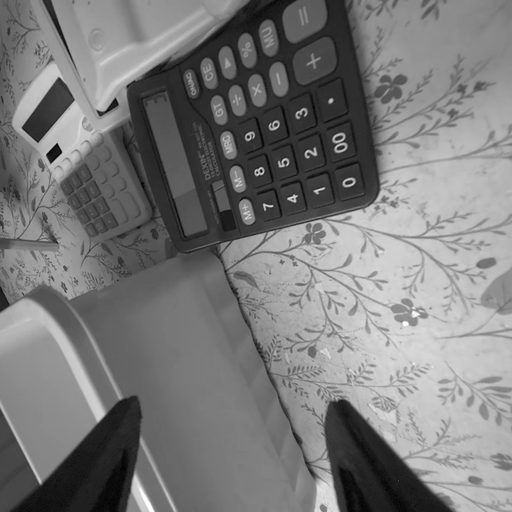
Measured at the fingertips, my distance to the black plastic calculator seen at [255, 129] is 150 mm.
